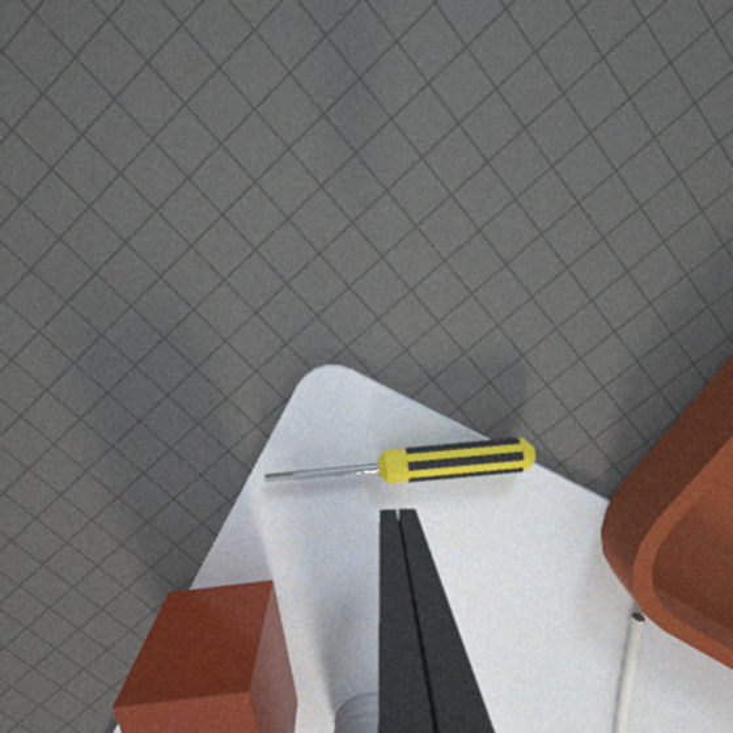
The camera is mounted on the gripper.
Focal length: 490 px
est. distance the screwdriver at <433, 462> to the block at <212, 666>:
95mm.
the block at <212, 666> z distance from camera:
154mm.
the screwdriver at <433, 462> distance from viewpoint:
165mm.
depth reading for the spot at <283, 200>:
153mm.
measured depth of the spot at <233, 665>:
154mm.
